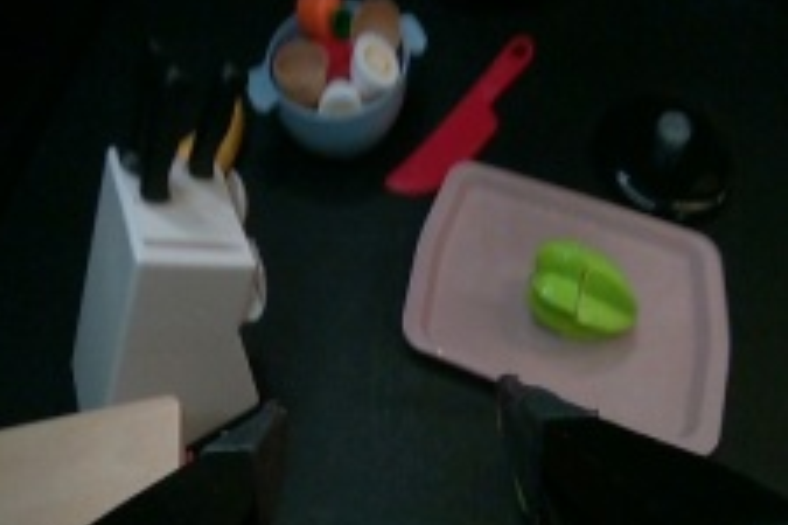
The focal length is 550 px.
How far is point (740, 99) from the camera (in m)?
0.491
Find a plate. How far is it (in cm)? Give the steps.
Pixel: (663, 379)
Opposite edges: (418, 244), (728, 353)
Size in the image = √((728 − 418)² + (353 − 244)²) = 329 px
Actual size ≈ 22.5 cm
Distance from the camera = focal length × actual size ÷ size in the image = 550 × 22.5 ÷ 329 = 37.6 cm
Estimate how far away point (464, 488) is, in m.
0.345
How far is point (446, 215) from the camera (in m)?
0.429
